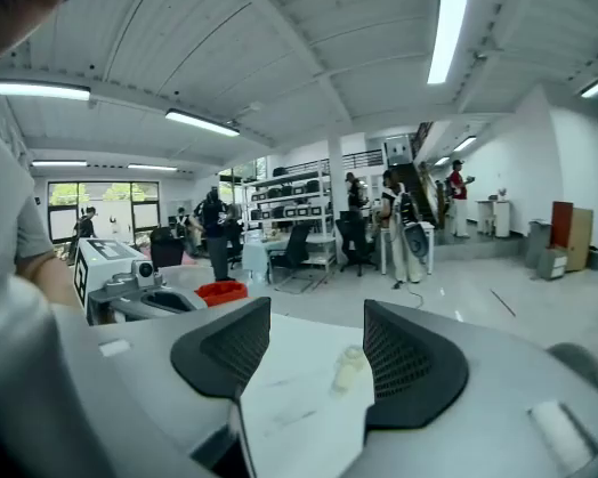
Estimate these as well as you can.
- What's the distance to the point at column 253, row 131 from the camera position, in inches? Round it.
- 124 inches from the camera.
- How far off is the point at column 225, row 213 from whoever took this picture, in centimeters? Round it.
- Its depth is about 271 centimeters.
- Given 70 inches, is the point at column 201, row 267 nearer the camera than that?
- yep
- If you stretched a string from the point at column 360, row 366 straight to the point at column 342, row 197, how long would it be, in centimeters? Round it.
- 323 centimeters or so.
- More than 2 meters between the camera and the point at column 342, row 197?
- yep
